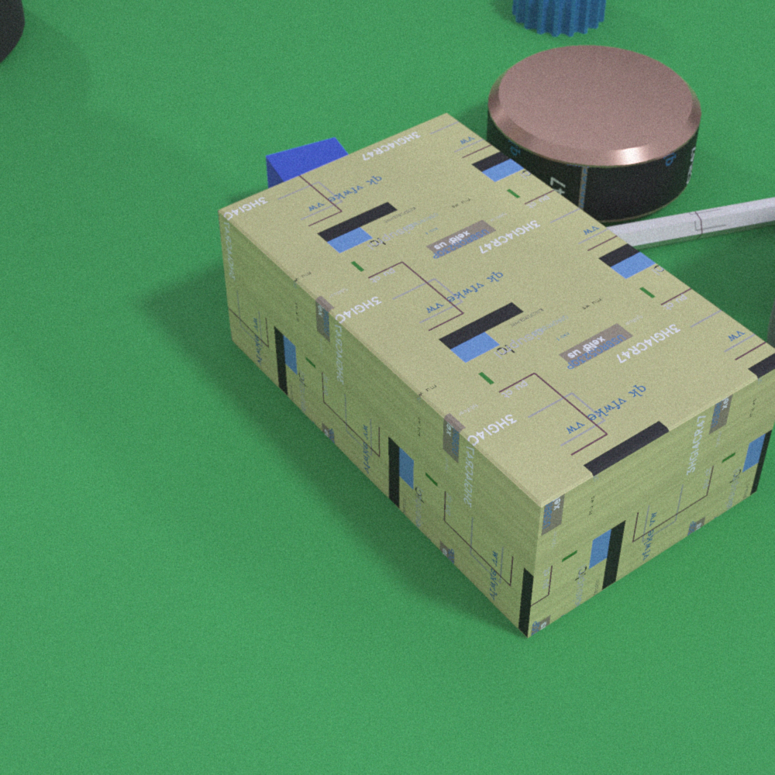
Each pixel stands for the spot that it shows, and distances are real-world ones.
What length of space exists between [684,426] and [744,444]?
40mm

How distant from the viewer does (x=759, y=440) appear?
0.447 m

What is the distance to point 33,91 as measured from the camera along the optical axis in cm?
64.5

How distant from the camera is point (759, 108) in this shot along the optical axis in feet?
2.073

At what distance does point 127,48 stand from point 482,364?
0.324 m

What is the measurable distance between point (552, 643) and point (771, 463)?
0.107 metres

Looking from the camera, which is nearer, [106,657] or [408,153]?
[106,657]

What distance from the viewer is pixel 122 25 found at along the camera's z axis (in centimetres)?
68.6

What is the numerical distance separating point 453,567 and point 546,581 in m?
0.042

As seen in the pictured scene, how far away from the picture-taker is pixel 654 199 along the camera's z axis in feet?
1.858

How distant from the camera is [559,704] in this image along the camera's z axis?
411mm

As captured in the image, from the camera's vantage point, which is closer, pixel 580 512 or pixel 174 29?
pixel 580 512

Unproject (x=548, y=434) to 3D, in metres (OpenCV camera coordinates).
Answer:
(0.045, 0.013, 0.405)

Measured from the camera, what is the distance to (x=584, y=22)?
674 mm

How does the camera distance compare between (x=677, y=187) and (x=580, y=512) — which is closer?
(x=580, y=512)

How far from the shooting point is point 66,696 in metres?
0.414

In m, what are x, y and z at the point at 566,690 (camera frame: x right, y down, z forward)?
(0.052, 0.087, 0.415)
